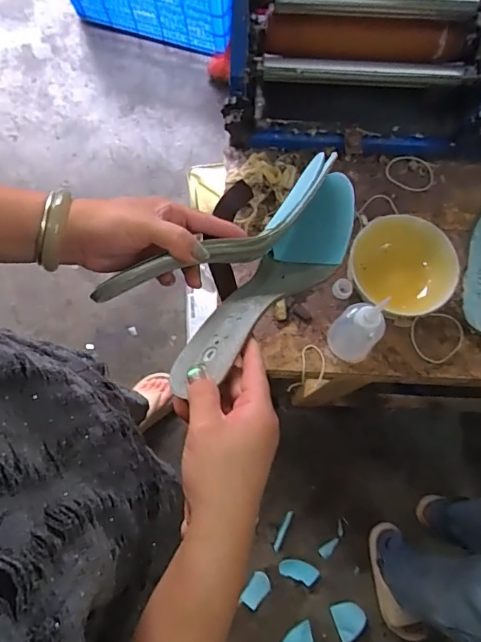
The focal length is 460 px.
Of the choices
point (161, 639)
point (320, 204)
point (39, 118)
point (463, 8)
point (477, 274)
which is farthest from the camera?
point (39, 118)

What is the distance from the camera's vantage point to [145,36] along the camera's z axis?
1637 millimetres

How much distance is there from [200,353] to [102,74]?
1.60 metres

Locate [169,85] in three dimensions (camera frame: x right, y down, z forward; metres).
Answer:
(-0.244, -0.812, 1.594)

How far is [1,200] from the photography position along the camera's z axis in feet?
1.18

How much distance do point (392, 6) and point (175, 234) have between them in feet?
1.59

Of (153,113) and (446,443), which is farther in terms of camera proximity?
(153,113)

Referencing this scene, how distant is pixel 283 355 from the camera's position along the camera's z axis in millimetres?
667

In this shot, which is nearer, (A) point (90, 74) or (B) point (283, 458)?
(B) point (283, 458)

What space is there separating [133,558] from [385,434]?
1.05 m

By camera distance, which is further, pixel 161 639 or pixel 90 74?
pixel 90 74

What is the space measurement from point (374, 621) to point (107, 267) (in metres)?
1.22

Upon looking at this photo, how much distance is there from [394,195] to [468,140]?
143 mm

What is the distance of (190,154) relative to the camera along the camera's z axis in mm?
1550

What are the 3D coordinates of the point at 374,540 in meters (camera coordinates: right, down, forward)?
(0.358, 0.587, 1.241)

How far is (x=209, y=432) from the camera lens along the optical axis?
0.30m

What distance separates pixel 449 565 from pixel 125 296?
41.94 inches

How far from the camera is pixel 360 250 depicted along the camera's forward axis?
0.67 m

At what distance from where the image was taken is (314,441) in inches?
51.24

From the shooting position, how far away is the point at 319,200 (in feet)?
1.43

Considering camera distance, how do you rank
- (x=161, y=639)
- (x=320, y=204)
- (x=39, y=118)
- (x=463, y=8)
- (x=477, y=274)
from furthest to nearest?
(x=39, y=118) > (x=477, y=274) > (x=463, y=8) > (x=320, y=204) > (x=161, y=639)

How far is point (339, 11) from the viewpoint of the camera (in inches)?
24.06

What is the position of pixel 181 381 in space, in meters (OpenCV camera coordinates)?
(-0.047, 0.048, 0.367)
